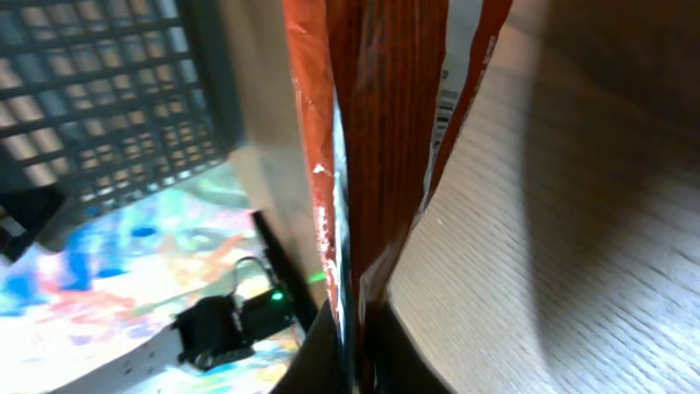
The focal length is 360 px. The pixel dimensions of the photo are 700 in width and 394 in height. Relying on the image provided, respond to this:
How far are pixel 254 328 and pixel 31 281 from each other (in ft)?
2.70

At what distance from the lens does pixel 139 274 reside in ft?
3.50

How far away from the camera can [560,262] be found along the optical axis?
99mm

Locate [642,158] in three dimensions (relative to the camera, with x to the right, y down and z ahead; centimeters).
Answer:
(6.1, -0.8, 7.2)

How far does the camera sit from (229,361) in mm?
462

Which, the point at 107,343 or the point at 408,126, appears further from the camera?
the point at 107,343

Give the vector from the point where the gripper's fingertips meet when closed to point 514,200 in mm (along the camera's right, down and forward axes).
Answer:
(51, -33, 12)

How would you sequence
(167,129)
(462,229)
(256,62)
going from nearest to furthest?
1. (462,229)
2. (256,62)
3. (167,129)

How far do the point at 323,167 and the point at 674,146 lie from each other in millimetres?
67

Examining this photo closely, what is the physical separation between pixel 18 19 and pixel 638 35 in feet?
1.46

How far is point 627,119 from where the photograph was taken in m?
0.07

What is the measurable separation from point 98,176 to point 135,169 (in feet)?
0.13

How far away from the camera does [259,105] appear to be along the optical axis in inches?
14.41

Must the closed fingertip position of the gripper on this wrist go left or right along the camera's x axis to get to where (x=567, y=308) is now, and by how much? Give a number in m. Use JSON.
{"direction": "right", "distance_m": 0.064}

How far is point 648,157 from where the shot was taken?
0.233 ft

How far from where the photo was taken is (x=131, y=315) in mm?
1128

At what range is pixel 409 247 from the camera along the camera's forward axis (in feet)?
0.58

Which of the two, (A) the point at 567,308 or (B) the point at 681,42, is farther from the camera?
(A) the point at 567,308

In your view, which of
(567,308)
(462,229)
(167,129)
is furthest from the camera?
(167,129)

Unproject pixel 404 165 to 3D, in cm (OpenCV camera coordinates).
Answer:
(1.1, -0.6, 7.0)

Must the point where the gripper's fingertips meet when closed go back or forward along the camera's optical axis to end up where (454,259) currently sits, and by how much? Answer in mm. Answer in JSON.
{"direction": "forward", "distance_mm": 51}

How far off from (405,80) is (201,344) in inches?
19.50

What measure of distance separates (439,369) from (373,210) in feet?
0.53

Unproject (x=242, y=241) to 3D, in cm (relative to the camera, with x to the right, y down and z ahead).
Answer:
(-34.8, 15.3, 118.4)

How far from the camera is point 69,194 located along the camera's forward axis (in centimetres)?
41.3

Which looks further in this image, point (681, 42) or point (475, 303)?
point (475, 303)

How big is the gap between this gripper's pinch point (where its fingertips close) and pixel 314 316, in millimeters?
410
